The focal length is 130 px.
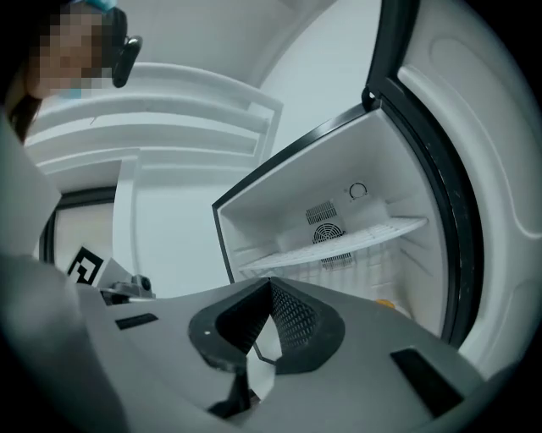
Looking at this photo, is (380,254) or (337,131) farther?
(380,254)

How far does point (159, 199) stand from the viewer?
24.28 inches

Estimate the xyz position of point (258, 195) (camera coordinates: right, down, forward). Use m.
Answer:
(-0.029, -0.045, 0.290)

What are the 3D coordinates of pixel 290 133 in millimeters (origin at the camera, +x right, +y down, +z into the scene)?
(130, -547, 759)

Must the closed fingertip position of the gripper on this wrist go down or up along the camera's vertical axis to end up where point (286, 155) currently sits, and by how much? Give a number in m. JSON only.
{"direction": "up", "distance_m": 0.152}

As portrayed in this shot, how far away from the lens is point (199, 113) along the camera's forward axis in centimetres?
65.1

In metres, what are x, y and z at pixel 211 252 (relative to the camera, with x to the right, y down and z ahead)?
(-0.360, 0.223, 0.708)

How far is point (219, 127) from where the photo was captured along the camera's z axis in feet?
2.748

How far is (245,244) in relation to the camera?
338 mm

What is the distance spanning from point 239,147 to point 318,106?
2.484 ft

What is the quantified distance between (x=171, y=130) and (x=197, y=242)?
2.624ft

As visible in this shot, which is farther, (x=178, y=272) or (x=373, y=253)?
(x=178, y=272)

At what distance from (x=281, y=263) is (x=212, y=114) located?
3.311ft

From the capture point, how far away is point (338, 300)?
62 millimetres

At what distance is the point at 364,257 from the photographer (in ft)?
0.973

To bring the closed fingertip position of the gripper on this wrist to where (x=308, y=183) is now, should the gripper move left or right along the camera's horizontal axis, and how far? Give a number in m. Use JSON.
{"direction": "right", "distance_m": 0.099}

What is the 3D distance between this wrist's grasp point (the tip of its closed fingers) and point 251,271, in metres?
0.235

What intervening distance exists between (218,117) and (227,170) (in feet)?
1.334

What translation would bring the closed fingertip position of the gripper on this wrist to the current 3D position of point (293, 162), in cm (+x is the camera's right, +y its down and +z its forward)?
(4.3, -14.0, 9.5)

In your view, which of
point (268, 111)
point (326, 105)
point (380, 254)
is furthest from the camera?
point (268, 111)

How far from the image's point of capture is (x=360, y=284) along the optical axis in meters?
0.297

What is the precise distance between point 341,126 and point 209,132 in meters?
1.030

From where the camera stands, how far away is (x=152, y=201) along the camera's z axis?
0.588m

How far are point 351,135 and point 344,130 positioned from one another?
23 mm

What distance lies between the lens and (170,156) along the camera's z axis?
2.369ft

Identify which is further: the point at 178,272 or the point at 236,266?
the point at 178,272

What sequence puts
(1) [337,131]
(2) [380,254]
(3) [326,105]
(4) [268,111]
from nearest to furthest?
(1) [337,131] < (2) [380,254] < (3) [326,105] < (4) [268,111]
